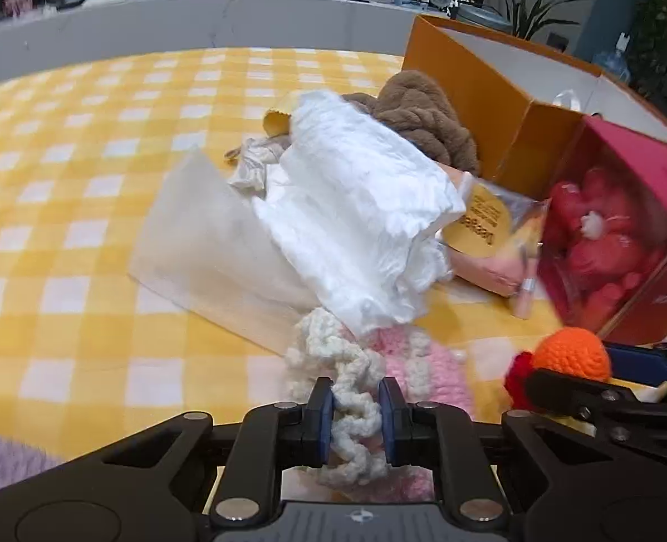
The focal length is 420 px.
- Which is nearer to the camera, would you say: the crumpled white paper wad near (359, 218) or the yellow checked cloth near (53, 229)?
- the crumpled white paper wad
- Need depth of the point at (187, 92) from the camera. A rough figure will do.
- approximately 39cm
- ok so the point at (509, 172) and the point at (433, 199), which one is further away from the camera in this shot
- the point at (509, 172)
